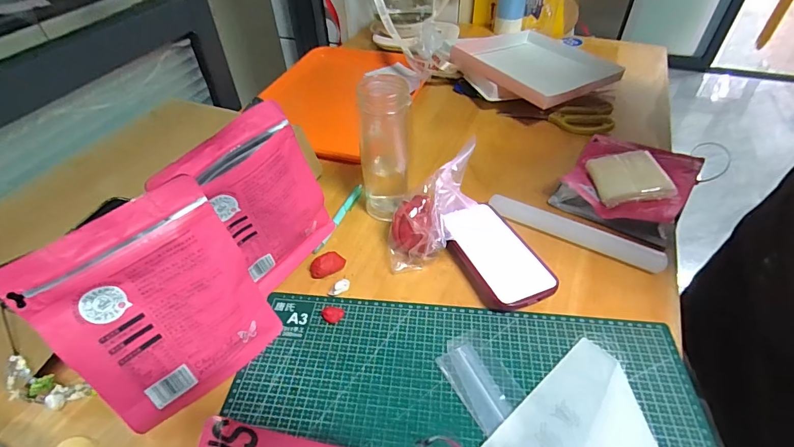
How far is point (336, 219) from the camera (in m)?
0.570
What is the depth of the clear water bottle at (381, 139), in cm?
53.0
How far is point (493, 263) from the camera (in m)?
0.491
